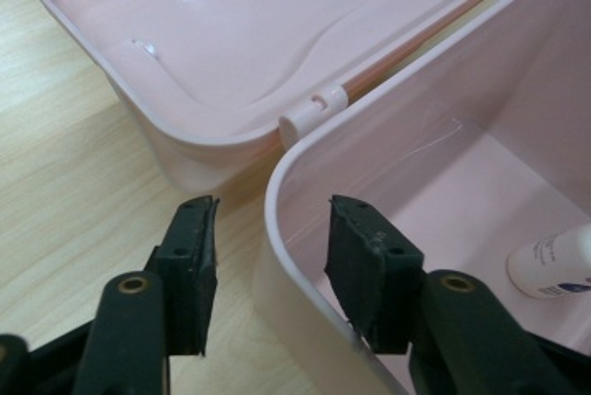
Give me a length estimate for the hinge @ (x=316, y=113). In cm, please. About 2.2 centimeters.
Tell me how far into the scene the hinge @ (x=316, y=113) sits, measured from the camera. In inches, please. Its depth is about 3.9 inches.
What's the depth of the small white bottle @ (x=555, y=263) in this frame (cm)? Approximately 18.4 centimeters.
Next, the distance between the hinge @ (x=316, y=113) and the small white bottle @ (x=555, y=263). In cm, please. roughly 17.4 centimeters
